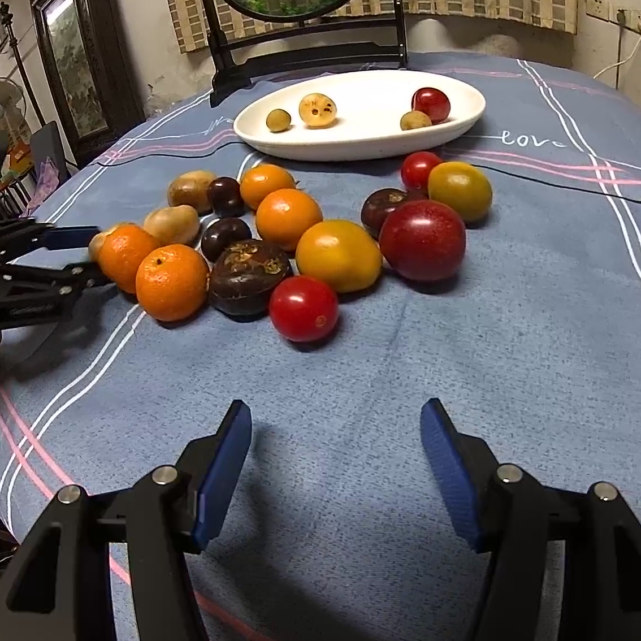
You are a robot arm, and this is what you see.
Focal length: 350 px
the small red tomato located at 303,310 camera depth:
14.2cm.
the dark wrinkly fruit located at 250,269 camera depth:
16.4cm.
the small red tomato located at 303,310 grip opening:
2.9cm.
